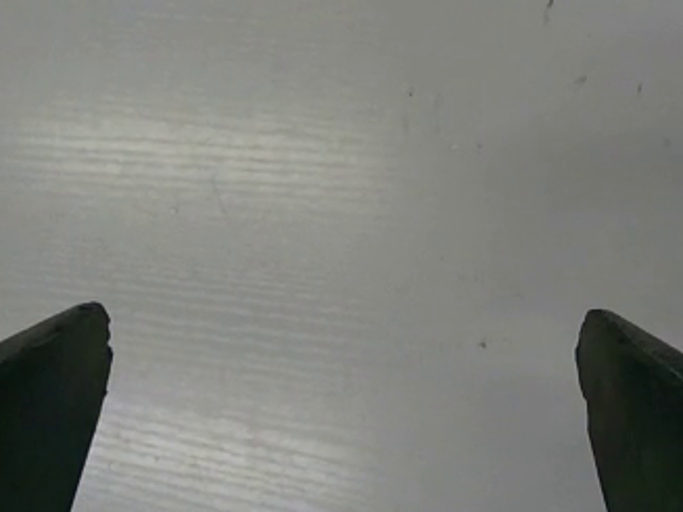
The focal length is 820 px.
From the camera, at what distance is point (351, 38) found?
1.007 feet

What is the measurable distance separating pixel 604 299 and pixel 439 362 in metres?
0.062

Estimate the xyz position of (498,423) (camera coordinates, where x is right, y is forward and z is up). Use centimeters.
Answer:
(5.6, 29.2, -5.9)

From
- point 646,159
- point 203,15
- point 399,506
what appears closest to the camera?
point 646,159

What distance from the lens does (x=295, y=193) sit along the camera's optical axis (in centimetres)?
31.2

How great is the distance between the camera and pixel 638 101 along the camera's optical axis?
0.920 ft

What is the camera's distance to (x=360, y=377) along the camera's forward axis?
0.305 meters

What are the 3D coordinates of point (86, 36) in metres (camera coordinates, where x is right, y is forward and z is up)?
(-0.104, 0.336, 0.090)

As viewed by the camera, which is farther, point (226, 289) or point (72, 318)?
point (226, 289)

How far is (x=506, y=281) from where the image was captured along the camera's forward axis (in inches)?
11.47

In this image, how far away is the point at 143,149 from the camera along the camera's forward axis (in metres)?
0.328

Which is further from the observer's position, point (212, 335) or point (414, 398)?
point (212, 335)

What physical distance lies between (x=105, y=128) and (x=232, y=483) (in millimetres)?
149

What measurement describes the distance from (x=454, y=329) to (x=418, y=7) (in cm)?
11.9

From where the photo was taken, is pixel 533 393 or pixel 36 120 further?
pixel 36 120

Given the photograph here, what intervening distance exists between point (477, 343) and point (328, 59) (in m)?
0.119

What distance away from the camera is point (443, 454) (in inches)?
11.66

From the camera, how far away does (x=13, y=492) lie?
11.5 centimetres

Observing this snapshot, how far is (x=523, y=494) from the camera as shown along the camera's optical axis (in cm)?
28.9

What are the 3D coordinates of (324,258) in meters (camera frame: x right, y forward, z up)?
(-0.006, 0.309, -0.001)

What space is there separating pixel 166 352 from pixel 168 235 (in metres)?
0.046

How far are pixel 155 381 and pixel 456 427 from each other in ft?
0.388

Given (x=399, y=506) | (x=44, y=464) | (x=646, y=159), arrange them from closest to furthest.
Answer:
(x=44, y=464), (x=646, y=159), (x=399, y=506)
